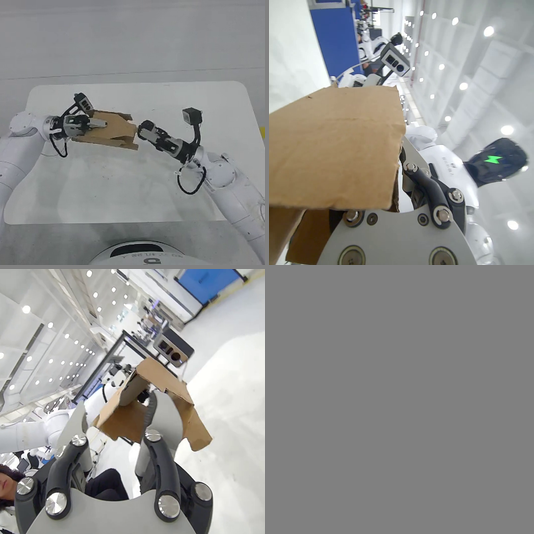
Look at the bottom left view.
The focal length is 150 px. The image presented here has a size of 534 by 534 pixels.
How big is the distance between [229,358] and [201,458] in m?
0.33

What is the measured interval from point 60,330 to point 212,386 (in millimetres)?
5440

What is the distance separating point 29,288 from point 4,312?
0.78 meters

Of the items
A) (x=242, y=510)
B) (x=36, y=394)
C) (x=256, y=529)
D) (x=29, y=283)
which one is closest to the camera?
(x=256, y=529)

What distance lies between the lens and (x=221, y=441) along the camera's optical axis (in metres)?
0.32

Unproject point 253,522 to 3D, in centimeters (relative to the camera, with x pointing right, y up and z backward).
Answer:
(16.1, -16.0, -19.5)

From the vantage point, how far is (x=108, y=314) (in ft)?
17.56

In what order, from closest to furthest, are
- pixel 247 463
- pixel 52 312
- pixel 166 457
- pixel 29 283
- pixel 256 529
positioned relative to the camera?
pixel 166 457
pixel 256 529
pixel 247 463
pixel 29 283
pixel 52 312

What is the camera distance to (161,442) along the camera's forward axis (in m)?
0.09

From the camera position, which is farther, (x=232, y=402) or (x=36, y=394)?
(x=36, y=394)

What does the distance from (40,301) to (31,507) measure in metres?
4.84

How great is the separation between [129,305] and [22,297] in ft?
10.54

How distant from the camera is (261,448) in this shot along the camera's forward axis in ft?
0.82

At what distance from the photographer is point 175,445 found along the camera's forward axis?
98 millimetres

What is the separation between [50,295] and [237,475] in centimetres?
495.5

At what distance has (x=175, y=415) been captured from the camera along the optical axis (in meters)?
0.10

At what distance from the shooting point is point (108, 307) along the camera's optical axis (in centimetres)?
523.7

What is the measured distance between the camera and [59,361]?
5584 mm

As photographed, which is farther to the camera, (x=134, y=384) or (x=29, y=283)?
(x=29, y=283)

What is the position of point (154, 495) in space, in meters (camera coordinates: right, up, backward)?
(0.009, -0.039, -0.063)

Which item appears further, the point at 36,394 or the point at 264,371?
the point at 36,394

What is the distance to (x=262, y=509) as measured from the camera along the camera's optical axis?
19.7 centimetres

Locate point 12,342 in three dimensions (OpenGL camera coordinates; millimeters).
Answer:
(-3029, 1486, -3498)
